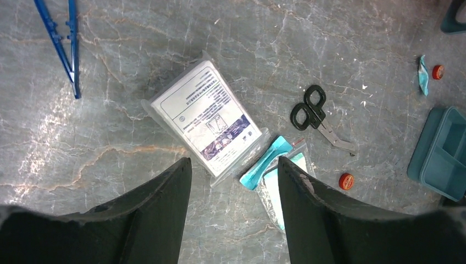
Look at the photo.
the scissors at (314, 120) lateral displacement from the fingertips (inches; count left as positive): -4
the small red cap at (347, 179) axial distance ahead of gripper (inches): 4
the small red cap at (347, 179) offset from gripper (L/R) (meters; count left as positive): -0.17
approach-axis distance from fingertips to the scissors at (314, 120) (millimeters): 130
